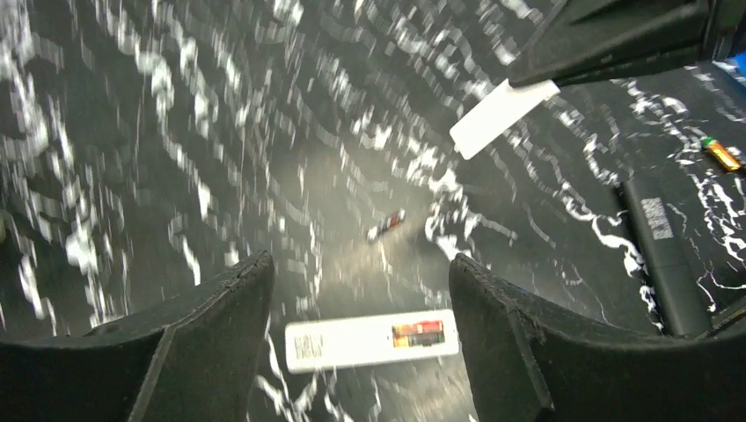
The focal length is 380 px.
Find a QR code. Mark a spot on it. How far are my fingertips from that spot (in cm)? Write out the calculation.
Where the fingertips would meet: pixel (360, 260), depth ≈ 14.9 cm
QR code: pixel (309, 342), depth ≈ 34.4 cm
Ahead = object depth - fingertip depth = 34.4 - 14.9 = 19.5 cm
Right of the fingertips ≈ -4.9 cm
Down from the fingertips ≈ 9.8 cm
Total distance = √(ahead² + right² + down²) = √(19.5² + (-4.9)² + 9.8²) = 22.4 cm
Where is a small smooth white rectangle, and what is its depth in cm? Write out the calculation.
Position in the image: (508, 103)
Opposite edges: (455, 143), (533, 84)
Size in pixels = √((533 - 455)² + (143 - 84)²) = 98 px
Real size ≈ 5.1 cm
Depth = focal length × real size / size in pixels = 380 × 5.1 / 98 = 19.8 cm
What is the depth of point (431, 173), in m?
0.394
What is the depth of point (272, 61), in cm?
43.0
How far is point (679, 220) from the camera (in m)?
0.385
